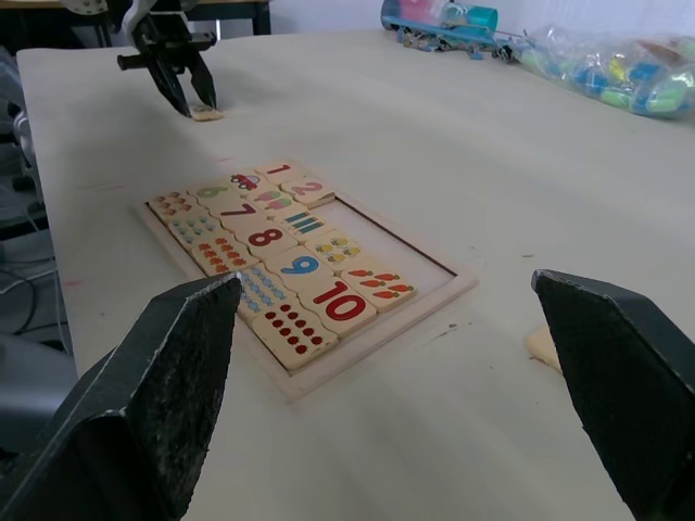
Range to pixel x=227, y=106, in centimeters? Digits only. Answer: 46.5
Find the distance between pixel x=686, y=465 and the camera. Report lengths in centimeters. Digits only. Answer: 5.8
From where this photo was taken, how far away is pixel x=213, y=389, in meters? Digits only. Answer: 0.082
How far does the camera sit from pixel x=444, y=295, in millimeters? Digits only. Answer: 228
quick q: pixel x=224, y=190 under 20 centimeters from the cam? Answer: no
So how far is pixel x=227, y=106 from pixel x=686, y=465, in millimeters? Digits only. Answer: 487
